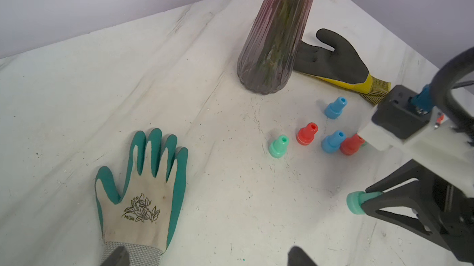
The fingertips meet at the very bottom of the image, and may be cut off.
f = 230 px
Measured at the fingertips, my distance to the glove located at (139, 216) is 0.242 meters.
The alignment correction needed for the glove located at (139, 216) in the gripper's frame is 0.098 meters to the left and 0.148 meters down.
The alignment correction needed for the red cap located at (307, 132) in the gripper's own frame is 0.158 meters to the right and 0.082 meters down.
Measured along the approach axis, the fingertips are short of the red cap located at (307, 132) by 0.271 meters.
